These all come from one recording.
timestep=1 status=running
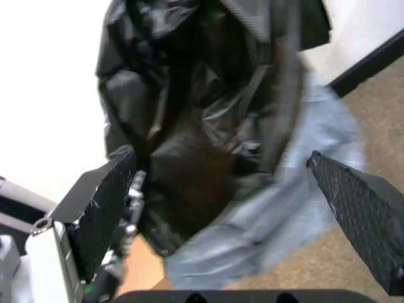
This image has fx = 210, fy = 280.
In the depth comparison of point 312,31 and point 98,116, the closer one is point 312,31.
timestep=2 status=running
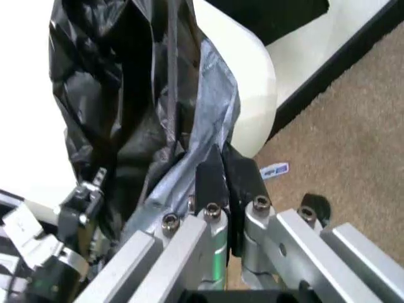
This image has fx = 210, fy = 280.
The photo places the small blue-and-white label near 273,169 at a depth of 55 centimetres.
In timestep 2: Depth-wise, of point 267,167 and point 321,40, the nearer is point 321,40.
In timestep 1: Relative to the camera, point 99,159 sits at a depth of 64 centimetres.
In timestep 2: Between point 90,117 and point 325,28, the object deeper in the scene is point 325,28.
